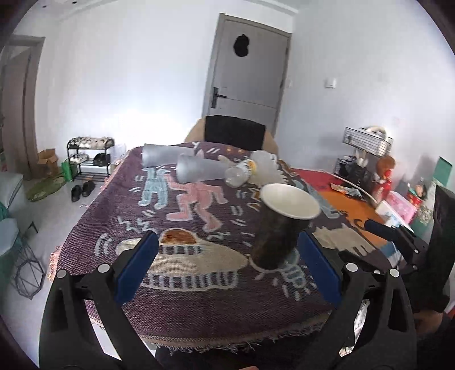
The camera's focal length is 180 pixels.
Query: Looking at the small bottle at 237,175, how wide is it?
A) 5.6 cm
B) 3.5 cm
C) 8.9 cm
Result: A) 5.6 cm
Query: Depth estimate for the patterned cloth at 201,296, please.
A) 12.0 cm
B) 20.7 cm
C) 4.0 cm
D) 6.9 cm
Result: B) 20.7 cm
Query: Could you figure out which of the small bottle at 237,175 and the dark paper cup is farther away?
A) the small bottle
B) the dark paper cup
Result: A) the small bottle
